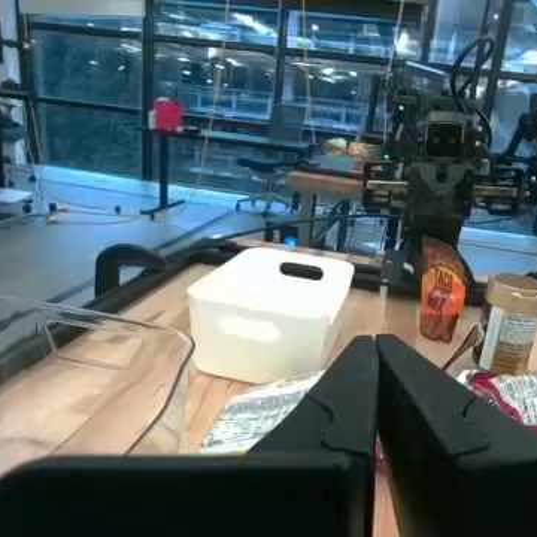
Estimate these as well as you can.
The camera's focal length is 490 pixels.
<question>what sideways move puts the gripper in line with the brown jar seen at [510, 322]? [millimetres] Leave out the unit. Count right as positive.</question>
<answer>166</answer>
<question>Forward gap along the gripper's pointing direction between gripper tips and the brown jar seen at [510, 322]? [millimetres] Leave out the unit.</question>
<answer>347</answer>
